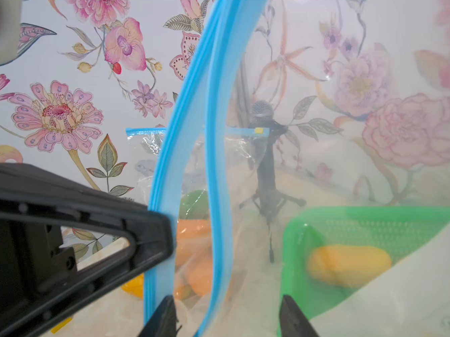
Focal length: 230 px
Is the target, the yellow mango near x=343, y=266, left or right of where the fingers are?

right

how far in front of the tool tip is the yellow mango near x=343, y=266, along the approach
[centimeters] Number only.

18.8

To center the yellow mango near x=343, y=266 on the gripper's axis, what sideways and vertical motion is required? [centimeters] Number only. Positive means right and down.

(16.5, 16.5)

